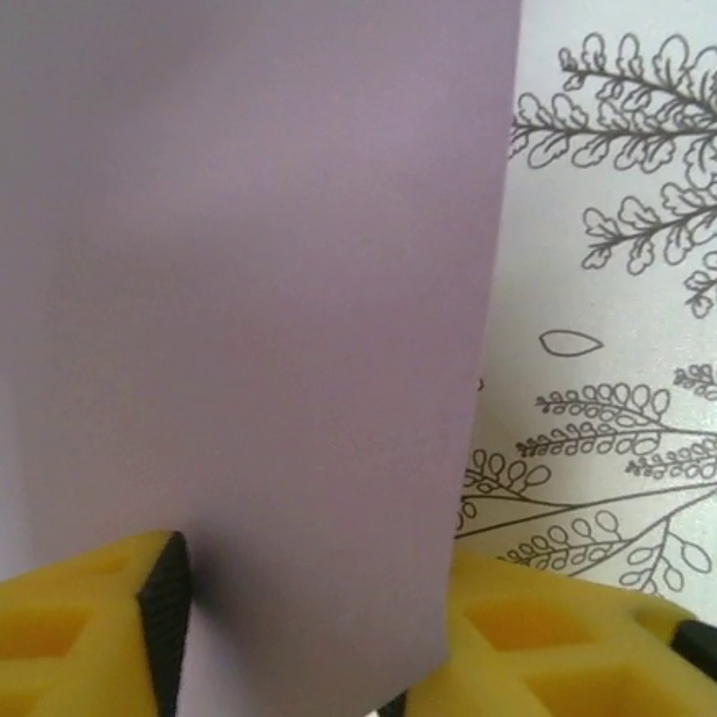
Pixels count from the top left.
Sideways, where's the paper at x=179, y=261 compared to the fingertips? Left: 1.5 centimetres
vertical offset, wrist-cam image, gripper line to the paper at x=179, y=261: Up: 4.4 centimetres
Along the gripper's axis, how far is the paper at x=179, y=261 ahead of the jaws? 0.8 centimetres
